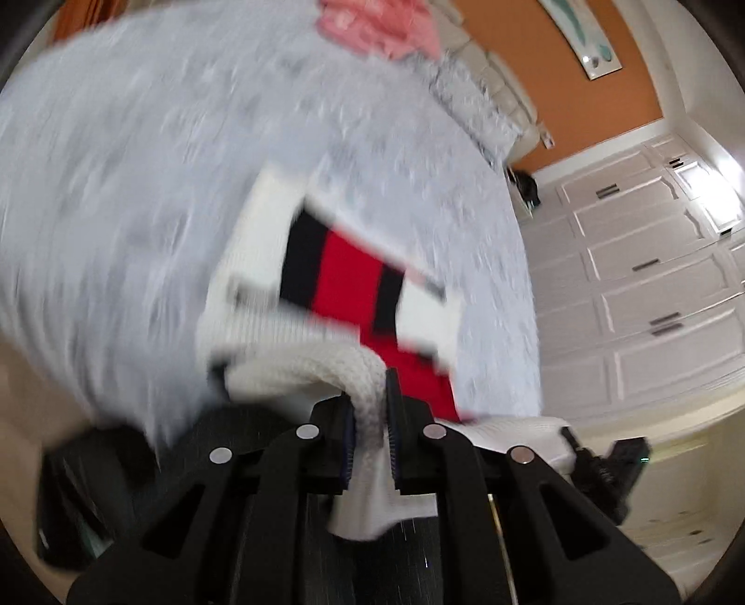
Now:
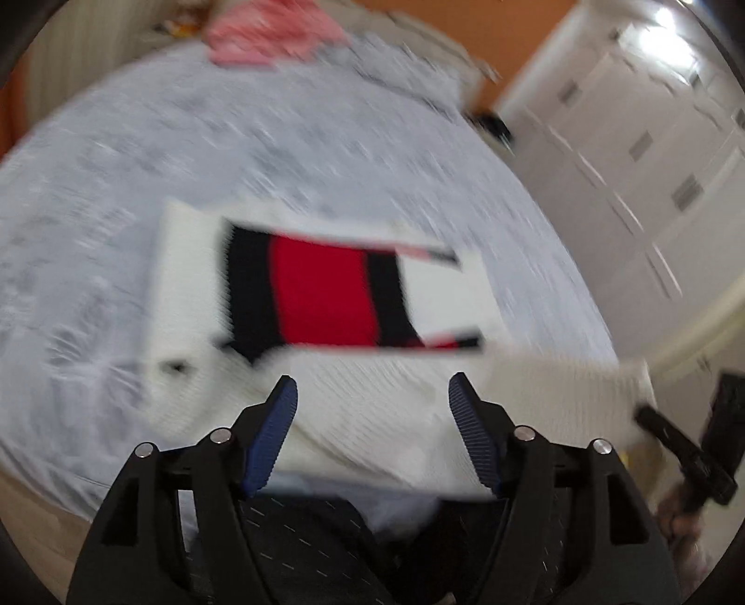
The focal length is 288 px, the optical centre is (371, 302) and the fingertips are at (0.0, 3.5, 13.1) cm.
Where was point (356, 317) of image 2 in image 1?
[362, 309]
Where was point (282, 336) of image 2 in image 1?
[311, 304]
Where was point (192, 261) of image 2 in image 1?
[264, 223]
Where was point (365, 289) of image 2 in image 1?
[375, 292]
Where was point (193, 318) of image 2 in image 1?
[255, 267]
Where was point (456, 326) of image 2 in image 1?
[422, 342]
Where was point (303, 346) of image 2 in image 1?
[321, 316]
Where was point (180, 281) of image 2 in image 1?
[252, 234]
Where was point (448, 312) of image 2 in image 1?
[421, 330]
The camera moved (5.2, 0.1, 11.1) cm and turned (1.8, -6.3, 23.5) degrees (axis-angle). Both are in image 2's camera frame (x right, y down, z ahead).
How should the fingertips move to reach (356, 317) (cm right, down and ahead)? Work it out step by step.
Match in image 1: (362, 309)
Lens distortion: small
With the camera's turn undone = (362, 309) rotated by (-1.8, 6.3, -23.5) degrees = (398, 314)
Shift in x = 398 - 356 = 42 px
Pixels from centre = 398 - 371 = 27 px
Depth = (focal length * move right - pixels from centre * move ahead) / shift = (288 * 5.2 - 27 * 11.1) / 42 = (1497.6 - 299.7) / 42 = 1197.9 / 42 = 28.5 cm
Right of the camera = (x - centre x) * depth / focal length = (356 - 371) * 28.5 / 288 = -1.5 cm
Down from the camera = (y - centre y) * depth / focal length = (317 - 302) * 28.5 / 288 = 1.5 cm
From the fingertips = (right, down, depth) - fingertips = (-1.5, 1.5, 28.5) - (0.0, 3.5, 13.1) = (-1.5, -2.0, 15.4) cm
Between the fingers? no
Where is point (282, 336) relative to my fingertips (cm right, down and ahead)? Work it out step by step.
Match in image 1: (311, 304)
Lens distortion: small
With the camera's turn undone = (311, 304) rotated by (-1.8, 6.3, -23.5) degrees = (350, 330)
Shift in x = 350 - 282 = 68 px
Pixels from centre = 350 - 371 = -21 px
Depth = (focal length * move right - pixels from centre * move ahead) / shift = (288 * 5.2 - (-21) * 11.1) / 68 = (1497.6 - (-233.1)) / 68 = 1730.7 / 68 = 25.5 cm
Right of the camera: about -8.2 cm
Down from the camera: about 3.1 cm
From the fingertips = (right, down, depth) - fingertips = (-8.2, 3.1, 25.5) - (0.0, 3.5, 13.1) = (-8.2, -0.4, 12.4) cm
Between the fingers? no
